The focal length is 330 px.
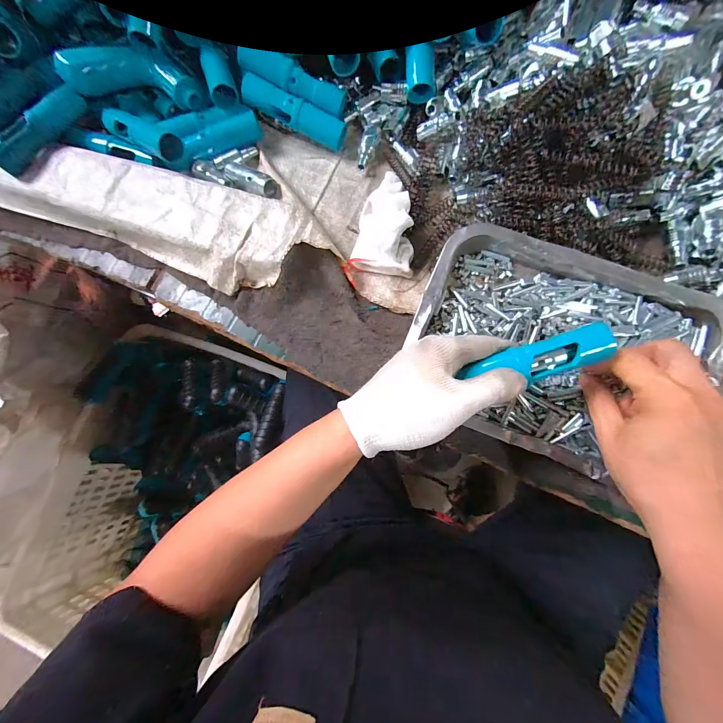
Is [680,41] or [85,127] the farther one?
[85,127]

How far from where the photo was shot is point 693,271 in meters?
0.299

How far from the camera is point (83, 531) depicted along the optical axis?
0.704 m

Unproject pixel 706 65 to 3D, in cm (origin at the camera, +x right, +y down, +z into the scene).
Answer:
(37.6, -32.2, 35.4)

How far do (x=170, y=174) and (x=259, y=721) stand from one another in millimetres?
465

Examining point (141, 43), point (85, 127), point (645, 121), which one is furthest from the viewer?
point (85, 127)

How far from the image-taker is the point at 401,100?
1.235ft

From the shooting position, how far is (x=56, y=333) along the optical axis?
22.19 inches

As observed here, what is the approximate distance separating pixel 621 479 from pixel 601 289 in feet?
0.551

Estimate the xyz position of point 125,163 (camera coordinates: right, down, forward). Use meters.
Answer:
(-0.267, -0.224, 0.368)

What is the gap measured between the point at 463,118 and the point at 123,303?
738 mm

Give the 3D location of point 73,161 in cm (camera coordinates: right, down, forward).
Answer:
(-32.6, -22.6, 36.8)

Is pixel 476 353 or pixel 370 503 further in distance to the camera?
pixel 370 503

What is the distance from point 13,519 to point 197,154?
0.624 m

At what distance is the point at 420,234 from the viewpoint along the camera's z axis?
1.164ft

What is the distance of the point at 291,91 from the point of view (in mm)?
357

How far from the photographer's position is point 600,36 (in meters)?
0.287

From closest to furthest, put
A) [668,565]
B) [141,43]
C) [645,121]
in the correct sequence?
[668,565], [645,121], [141,43]

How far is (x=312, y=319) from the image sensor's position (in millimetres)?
346

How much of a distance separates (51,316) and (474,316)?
0.678 meters

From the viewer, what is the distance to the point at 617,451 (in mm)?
234

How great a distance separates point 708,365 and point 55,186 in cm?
68.9
